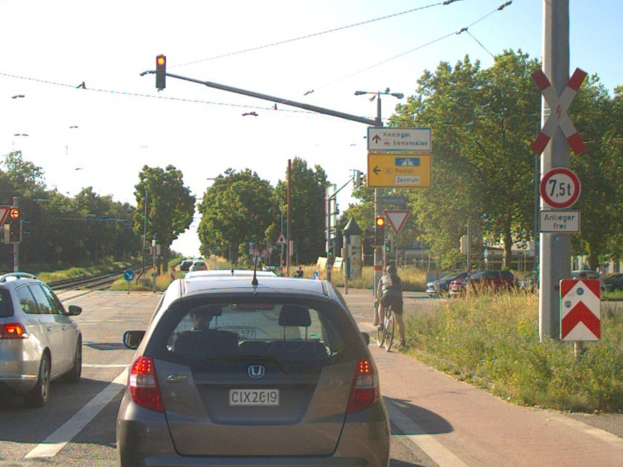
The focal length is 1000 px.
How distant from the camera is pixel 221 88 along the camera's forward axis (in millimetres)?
27875

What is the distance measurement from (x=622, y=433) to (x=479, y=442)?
1.74 meters

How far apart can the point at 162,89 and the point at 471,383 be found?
47.9 ft

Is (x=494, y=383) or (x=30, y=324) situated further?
(x=494, y=383)

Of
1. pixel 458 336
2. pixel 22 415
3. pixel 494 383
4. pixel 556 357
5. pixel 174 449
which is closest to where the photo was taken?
pixel 174 449

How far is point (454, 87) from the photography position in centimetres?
7730

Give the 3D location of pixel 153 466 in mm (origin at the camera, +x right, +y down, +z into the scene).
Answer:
(-893, 1250, 5571)

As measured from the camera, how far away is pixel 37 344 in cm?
1111

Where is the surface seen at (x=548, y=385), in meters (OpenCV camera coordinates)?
(3.06, 1.87, 12.98)

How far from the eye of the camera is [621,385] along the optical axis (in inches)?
490

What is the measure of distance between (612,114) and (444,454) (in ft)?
251

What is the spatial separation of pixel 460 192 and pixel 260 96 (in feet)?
171

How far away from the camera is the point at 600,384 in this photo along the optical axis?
12.4 meters

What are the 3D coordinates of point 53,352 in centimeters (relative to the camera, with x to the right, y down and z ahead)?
(-314, 138, 1200)

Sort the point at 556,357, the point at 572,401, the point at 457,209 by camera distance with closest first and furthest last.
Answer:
the point at 572,401
the point at 556,357
the point at 457,209

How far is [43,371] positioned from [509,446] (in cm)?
537

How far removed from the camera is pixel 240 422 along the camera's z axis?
568cm

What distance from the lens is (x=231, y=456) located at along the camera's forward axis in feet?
18.4

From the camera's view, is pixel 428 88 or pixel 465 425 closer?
pixel 465 425

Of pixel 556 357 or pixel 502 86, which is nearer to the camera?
pixel 556 357

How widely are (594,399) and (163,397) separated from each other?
7719 millimetres

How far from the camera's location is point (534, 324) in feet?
58.2

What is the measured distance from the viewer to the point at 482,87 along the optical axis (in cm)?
7724
